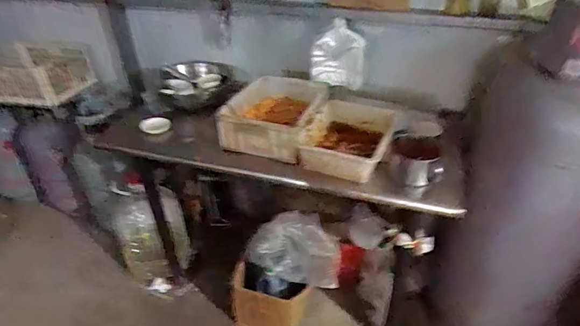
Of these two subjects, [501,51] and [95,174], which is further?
[95,174]

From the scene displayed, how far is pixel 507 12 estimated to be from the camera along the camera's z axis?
3.592ft

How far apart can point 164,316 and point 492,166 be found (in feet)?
4.182

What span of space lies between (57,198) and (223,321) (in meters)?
0.969

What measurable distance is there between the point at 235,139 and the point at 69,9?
3.144ft

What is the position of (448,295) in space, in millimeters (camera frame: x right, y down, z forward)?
(529, 442, 1297)

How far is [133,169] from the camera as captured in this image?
4.701 feet

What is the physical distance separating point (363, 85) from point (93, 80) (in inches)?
46.39

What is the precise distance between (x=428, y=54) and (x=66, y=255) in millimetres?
1630

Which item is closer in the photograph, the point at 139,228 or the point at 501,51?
the point at 501,51

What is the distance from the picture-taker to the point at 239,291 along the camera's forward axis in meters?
1.388

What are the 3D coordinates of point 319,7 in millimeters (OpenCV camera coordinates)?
(99, -514, 1287)

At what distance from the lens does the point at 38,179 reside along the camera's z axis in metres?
1.800

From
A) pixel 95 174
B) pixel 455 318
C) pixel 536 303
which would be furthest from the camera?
pixel 95 174

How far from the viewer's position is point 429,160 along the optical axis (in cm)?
94.9

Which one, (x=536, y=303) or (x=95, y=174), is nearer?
(x=536, y=303)

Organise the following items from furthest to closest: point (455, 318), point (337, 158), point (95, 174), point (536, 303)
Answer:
point (95, 174), point (455, 318), point (536, 303), point (337, 158)

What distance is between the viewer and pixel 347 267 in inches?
55.34

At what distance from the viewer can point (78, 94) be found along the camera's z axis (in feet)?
5.545

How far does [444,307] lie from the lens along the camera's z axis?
1.299 m

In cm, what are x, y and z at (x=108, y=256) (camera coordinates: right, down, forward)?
(-77.1, 39.8, 165.5)

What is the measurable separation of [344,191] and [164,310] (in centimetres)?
93.2

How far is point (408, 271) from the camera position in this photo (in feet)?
4.460
